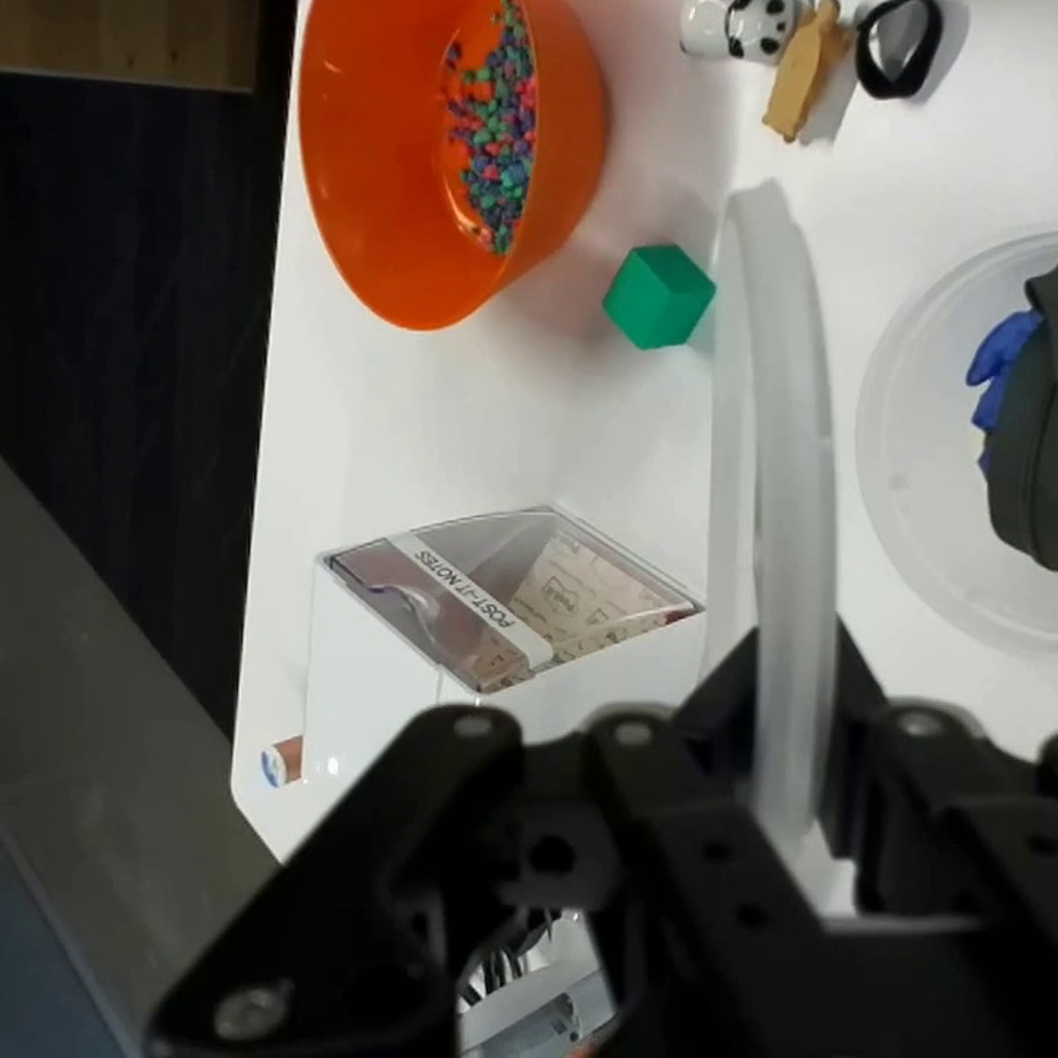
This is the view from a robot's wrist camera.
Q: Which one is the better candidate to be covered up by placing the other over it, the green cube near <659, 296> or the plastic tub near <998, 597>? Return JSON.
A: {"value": "the green cube"}
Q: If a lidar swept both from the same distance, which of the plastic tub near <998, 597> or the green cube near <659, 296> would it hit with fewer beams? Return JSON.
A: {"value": "the green cube"}
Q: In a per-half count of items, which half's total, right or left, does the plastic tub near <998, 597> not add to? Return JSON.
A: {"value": "left"}
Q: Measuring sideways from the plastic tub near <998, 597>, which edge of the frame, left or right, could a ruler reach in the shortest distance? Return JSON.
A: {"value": "right"}
